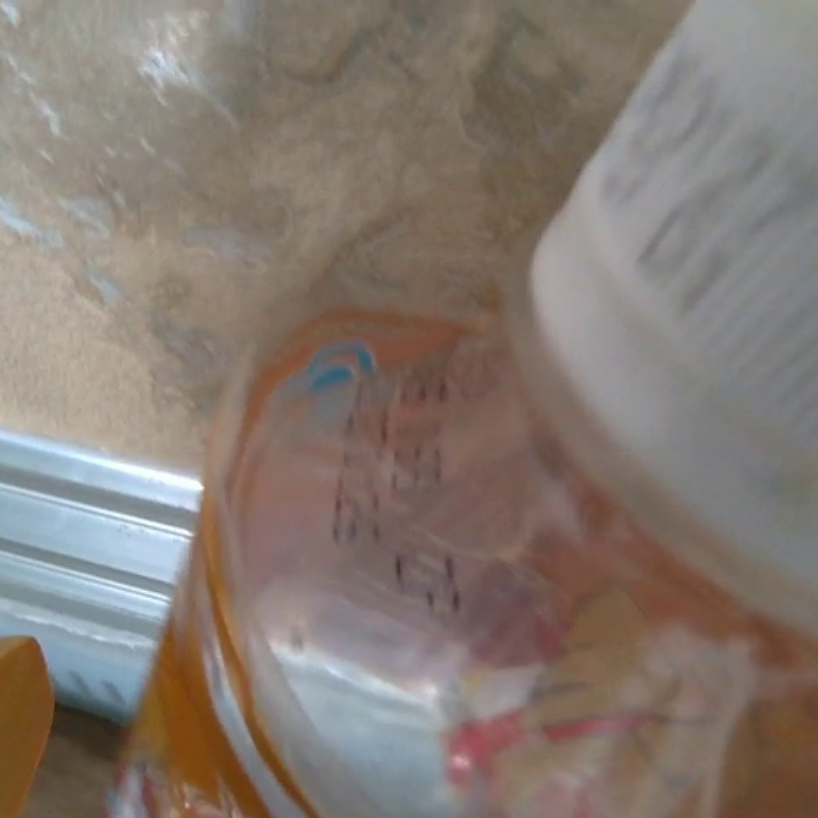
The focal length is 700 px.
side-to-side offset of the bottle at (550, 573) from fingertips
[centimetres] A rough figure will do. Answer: About 2 centimeters right, I think.
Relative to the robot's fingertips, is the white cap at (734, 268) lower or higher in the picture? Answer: The white cap at (734, 268) is higher in the picture.
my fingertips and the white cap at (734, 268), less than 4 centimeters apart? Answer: no
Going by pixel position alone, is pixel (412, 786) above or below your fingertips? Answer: Pixel (412, 786) appears below the fingertips in the photo.
